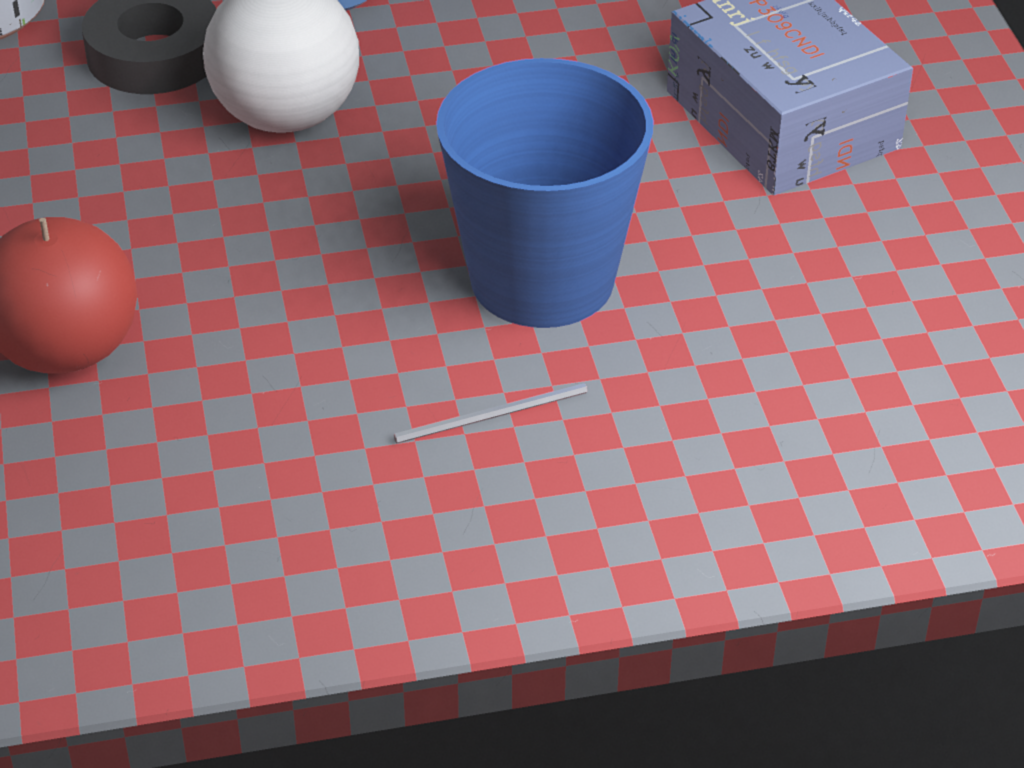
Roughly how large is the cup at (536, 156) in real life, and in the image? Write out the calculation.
Physical span ≈ 11.2 cm
Edges: (496, 316), (561, 59)
Apparent span = √((561 - 496)² + (316 - 59)²) = 265 px
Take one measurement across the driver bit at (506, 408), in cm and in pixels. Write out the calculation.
Physical span ≈ 8.4 cm
Edges: (394, 438), (586, 387)
Apparent span = √((586 - 394)² + (438 - 387)²) = 199 px
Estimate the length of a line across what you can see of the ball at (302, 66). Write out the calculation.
Physical span ≈ 6.9 cm
Edges: (205, 66), (358, 66)
Apparent span = 358 - 205 = 153 px
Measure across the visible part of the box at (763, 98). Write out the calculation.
Physical span ≈ 11.3 cm
Edges: (674, 98), (908, 98)
Apparent span = 908 - 674 = 234 px
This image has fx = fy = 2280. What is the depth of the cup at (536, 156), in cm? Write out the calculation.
Depth = focal length × physical span / apparent span = 2280 × 11.2 / 265 = 96.4 cm
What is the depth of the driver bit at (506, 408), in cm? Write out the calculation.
Depth = focal length × physical span / apparent span = 2280 × 8.4 / 199 = 96.2 cm
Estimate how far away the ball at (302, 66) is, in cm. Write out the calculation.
Depth = focal length × physical span / apparent span = 2280 × 6.9 / 153 = 102.8 cm
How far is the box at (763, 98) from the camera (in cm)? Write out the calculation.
Depth = focal length × physical span / apparent span = 2280 × 11.3 / 234 = 110.1 cm
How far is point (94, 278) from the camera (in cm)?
91.8
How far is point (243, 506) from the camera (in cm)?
89.9
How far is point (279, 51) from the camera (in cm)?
102.0
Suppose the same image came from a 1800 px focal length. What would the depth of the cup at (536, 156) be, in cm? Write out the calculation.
Depth = focal length × physical span / apparent span = 1800 × 11.2 / 265 = 76.1 cm
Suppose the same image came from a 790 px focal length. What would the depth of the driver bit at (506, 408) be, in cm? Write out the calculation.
Depth = focal length × physical span / apparent span = 790 × 8.4 / 199 = 33.3 cm
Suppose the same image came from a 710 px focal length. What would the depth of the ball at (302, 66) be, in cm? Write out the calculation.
Depth = focal length × physical span / apparent span = 710 × 6.9 / 153 = 32.0 cm
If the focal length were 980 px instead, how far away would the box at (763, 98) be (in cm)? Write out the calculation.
Depth = focal length × physical span / apparent span = 980 × 11.3 / 234 = 47.3 cm
